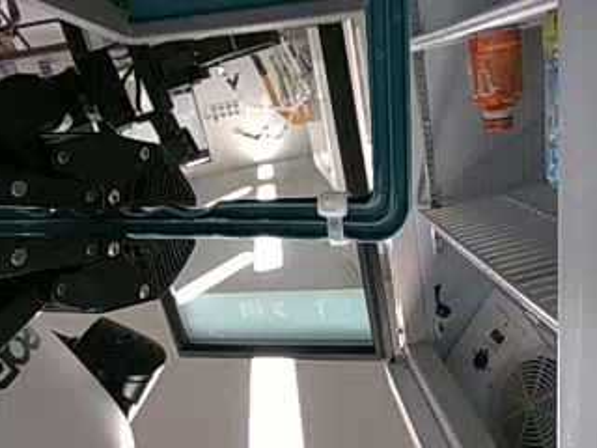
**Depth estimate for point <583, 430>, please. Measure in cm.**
26.9 cm

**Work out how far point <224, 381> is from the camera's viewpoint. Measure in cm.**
194.7 cm

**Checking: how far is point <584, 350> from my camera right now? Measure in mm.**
246 mm

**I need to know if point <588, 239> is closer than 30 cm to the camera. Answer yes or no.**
Yes

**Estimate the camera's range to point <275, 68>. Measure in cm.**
77.0 cm

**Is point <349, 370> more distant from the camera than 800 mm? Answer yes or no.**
Yes

